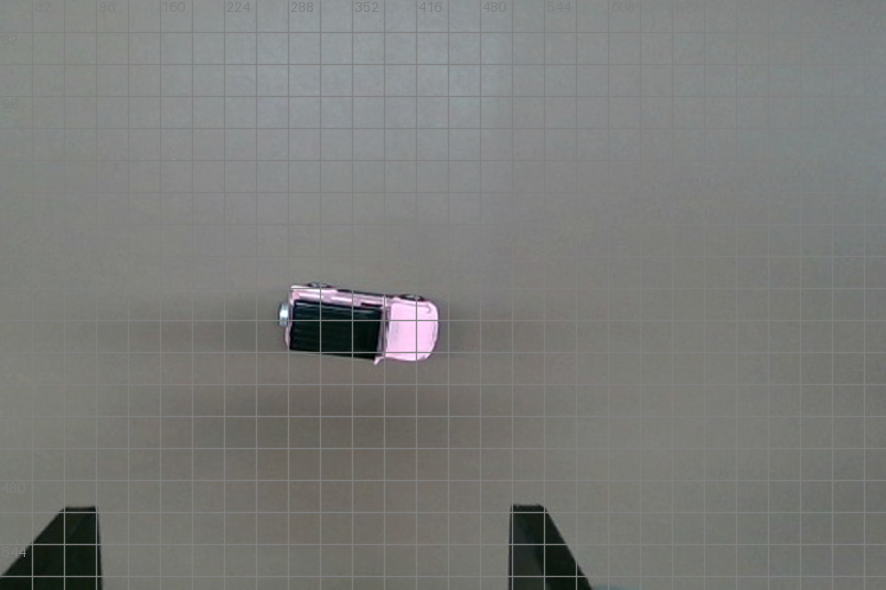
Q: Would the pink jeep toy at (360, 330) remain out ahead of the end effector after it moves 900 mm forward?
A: No.
